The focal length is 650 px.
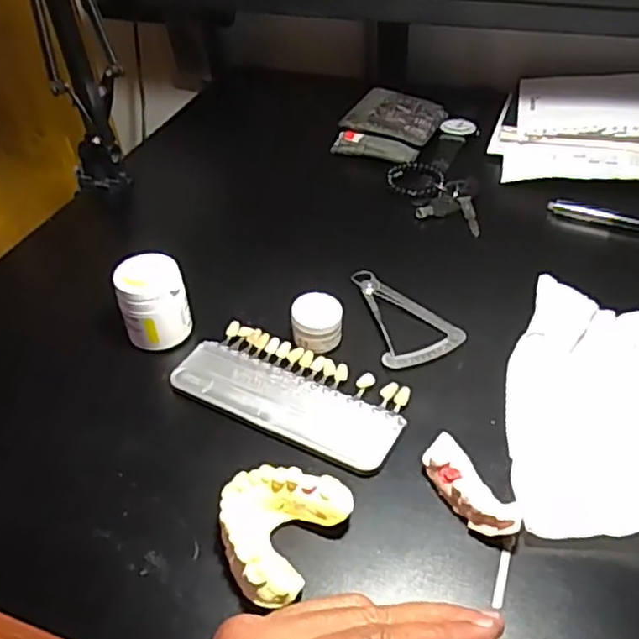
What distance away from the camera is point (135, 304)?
0.425 metres

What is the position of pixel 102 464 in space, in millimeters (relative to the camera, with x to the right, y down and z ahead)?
(-127, 85, 384)

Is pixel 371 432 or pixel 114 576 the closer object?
pixel 114 576

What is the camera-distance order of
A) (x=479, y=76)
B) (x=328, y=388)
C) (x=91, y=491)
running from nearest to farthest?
1. (x=91, y=491)
2. (x=328, y=388)
3. (x=479, y=76)

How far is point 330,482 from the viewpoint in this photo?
338mm

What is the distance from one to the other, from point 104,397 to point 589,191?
1.379 ft

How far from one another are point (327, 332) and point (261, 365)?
0.048 metres

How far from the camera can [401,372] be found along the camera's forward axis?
0.423m

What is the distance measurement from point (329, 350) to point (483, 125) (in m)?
0.359

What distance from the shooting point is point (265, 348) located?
0.436 m

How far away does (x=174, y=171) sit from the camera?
2.761 feet

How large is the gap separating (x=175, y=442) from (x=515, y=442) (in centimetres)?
19.8

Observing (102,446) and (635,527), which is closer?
(635,527)

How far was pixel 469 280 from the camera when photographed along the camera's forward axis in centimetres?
49.0

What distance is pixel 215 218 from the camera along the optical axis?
883 millimetres

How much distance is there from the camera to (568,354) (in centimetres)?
40.8

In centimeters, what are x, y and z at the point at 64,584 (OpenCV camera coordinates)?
(-12.8, 13.3, 32.6)

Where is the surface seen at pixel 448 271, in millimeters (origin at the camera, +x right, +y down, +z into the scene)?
(99, -37, 501)

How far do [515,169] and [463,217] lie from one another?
81 mm

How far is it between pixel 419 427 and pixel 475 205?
0.252 meters

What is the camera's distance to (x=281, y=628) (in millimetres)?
241

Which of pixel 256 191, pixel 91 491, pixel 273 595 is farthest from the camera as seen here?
pixel 256 191

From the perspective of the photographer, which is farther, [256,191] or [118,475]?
[256,191]
